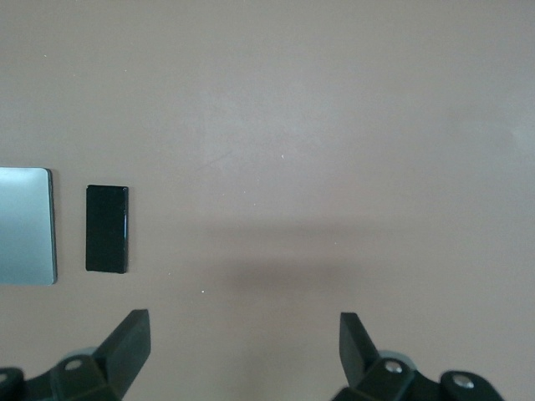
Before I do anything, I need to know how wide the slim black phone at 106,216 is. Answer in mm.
75 millimetres
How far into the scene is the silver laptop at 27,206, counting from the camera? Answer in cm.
56.9 centimetres
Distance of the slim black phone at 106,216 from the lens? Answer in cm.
57.4 centimetres
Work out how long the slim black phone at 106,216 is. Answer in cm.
15.7 centimetres
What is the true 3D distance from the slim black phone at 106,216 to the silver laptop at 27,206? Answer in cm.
14.1 centimetres
